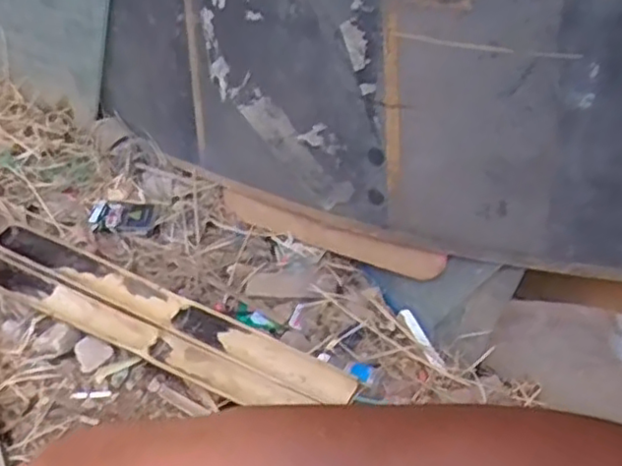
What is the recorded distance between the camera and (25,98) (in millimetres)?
1495

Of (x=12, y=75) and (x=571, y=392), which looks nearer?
(x=571, y=392)

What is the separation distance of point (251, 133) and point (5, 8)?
72.9 cm

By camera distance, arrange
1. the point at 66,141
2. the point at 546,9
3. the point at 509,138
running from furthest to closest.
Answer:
1. the point at 66,141
2. the point at 509,138
3. the point at 546,9

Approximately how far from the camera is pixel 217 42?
1097mm

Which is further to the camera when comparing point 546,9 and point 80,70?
point 80,70

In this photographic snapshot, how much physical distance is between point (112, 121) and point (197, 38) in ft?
1.070

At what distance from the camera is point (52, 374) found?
998 millimetres

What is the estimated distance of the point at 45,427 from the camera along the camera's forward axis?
936mm

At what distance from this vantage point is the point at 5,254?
1.115 metres

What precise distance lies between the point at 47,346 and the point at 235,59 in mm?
530

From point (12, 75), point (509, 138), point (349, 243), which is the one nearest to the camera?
point (509, 138)

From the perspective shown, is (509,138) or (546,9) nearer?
(546,9)

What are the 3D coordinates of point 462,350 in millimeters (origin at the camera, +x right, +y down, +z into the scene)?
(216, 168, 955)

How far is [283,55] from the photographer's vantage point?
3.193 feet

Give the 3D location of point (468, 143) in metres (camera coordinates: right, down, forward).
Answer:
(0.201, -0.115, 0.852)

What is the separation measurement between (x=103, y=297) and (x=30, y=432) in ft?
0.708

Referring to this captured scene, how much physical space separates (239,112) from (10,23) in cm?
68.2

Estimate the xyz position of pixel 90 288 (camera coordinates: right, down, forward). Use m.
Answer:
(-0.339, 0.086, 1.048)

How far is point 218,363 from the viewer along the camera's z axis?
94.8 centimetres

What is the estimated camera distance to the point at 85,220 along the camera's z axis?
1.182 metres

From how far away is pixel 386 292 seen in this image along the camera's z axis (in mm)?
1055

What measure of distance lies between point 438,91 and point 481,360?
1.264 ft
